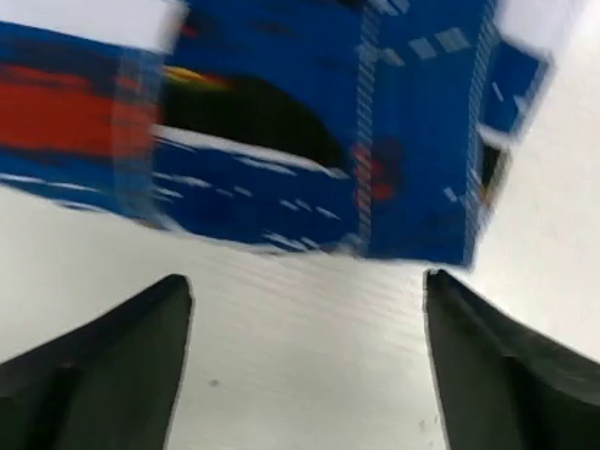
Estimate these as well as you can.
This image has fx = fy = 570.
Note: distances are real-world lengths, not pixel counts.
Input: What distance separates the spot at pixel (557, 296) from the spot at pixel (182, 42)? Use a full sentence.
Output: The estimated distance from the spot at pixel (182, 42) to the spot at pixel (557, 296) is 157 mm.
Input: How much deeper does the spot at pixel (557, 296) sit in the image than the spot at pixel (554, 418)? Use a full sentence.
Output: Along the viewing axis, the spot at pixel (557, 296) lies beyond the spot at pixel (554, 418) by 141 mm.
Input: What's the depth of the spot at pixel (49, 45) in this frame? Use a full sentence.
Output: In camera coordinates, the spot at pixel (49, 45) has a depth of 178 mm.
Input: is the spot at pixel (496, 426) behind the spot at pixel (573, 123) depth-wise
Output: No.
